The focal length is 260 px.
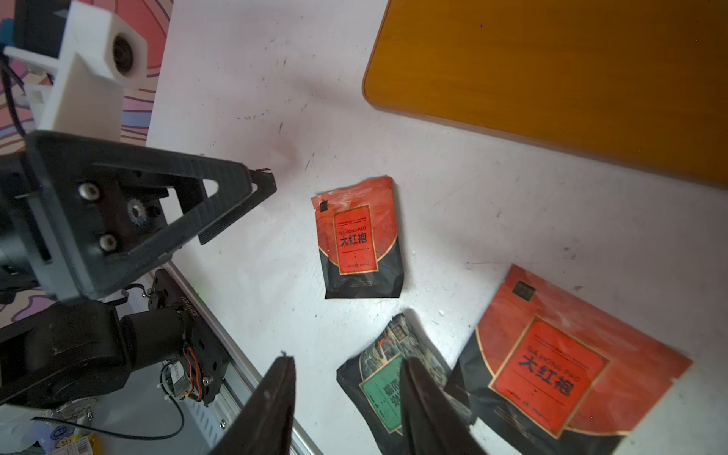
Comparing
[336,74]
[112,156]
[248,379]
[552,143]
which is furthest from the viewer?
[248,379]

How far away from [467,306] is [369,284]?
73mm

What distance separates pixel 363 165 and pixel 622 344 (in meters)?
0.187

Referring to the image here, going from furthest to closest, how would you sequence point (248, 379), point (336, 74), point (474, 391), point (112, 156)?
point (248, 379)
point (336, 74)
point (474, 391)
point (112, 156)

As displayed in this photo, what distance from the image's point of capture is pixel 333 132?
23.2 centimetres

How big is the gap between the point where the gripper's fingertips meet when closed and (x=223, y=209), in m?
0.092

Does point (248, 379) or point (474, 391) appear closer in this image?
point (474, 391)

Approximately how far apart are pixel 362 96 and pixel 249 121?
15.0 centimetres

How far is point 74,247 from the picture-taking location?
0.339ft

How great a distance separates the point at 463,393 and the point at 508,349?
0.040 m

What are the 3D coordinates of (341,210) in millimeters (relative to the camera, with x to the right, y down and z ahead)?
(-9, -14, 221)

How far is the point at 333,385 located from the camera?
0.743ft

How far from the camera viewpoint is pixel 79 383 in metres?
0.233

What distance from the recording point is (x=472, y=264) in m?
0.170

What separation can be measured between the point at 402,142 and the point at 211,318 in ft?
1.000

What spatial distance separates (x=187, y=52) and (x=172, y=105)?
7.7 centimetres

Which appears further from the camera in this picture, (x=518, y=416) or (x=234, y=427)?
(x=518, y=416)

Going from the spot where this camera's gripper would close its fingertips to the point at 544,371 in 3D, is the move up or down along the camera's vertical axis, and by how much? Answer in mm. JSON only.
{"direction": "down", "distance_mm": 26}

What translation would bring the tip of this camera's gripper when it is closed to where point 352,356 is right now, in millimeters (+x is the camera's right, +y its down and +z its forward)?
(0, 52, 122)

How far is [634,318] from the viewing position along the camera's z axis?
0.427 feet

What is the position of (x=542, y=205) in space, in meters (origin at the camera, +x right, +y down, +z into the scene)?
(0.114, -0.012, 0.151)

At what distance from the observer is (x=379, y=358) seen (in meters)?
0.194

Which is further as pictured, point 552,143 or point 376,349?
point 376,349

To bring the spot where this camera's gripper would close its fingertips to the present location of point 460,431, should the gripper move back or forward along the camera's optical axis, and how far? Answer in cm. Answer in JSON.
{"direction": "back", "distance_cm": 3.5}

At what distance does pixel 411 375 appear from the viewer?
0.081m

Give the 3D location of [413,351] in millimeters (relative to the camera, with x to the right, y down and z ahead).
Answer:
(44, 82, 180)

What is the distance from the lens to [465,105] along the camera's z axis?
0.165 metres
